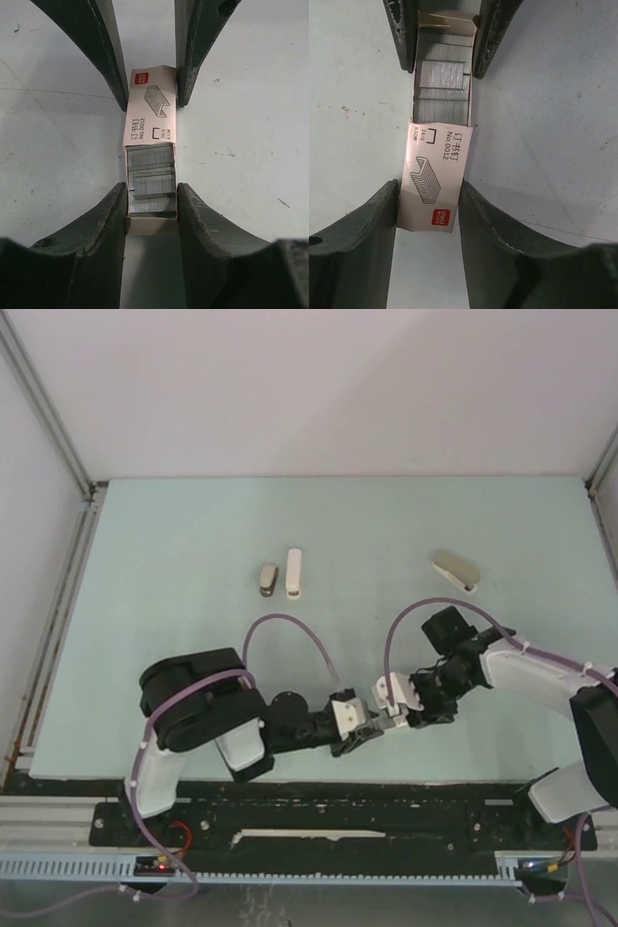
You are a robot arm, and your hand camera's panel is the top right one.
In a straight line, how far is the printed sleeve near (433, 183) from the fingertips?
0.8 in
